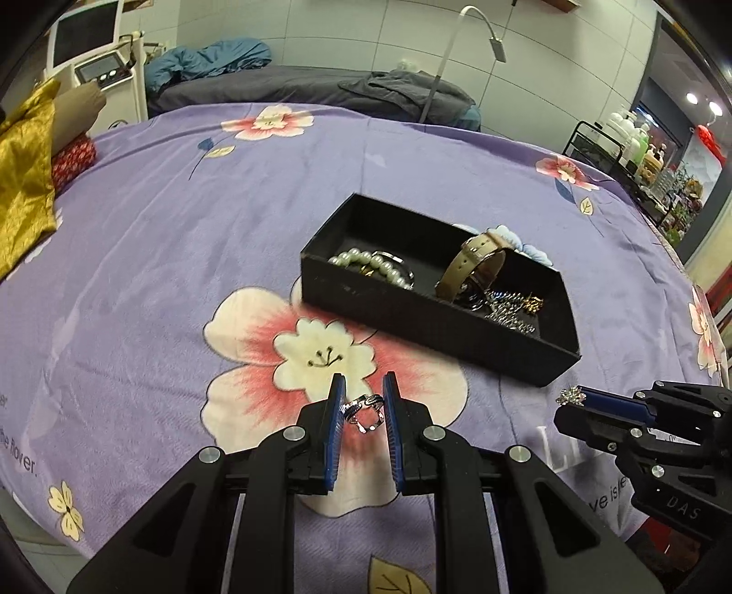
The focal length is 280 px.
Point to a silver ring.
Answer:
[365, 413]

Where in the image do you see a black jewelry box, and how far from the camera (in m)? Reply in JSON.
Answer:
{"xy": [411, 315], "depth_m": 0.166}

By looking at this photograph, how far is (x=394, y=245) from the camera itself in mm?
236

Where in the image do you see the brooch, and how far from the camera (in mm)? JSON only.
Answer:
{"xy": [568, 395], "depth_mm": 122}

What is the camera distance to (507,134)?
42.95 inches

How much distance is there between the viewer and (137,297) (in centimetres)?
16.0

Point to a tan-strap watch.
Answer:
(475, 269)

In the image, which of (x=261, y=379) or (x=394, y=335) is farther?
(x=394, y=335)

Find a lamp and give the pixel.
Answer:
(498, 50)

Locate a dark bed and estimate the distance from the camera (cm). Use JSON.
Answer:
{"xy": [320, 87], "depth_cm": 66.0}

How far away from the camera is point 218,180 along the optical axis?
26.9 centimetres

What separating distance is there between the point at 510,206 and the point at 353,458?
0.365 meters

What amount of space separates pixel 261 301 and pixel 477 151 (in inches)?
19.27

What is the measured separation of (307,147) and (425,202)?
0.192m

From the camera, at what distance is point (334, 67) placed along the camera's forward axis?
1.099 meters

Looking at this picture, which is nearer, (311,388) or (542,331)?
(311,388)

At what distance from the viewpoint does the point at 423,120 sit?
662mm

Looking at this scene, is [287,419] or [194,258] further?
[194,258]

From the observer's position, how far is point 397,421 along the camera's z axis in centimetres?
8.7

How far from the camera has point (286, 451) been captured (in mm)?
71

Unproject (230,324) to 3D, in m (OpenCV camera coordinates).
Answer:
(-0.086, 0.010, 0.166)

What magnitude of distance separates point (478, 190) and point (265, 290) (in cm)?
31.7

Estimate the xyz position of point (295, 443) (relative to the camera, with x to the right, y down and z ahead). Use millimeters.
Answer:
(-21, 40, 75)
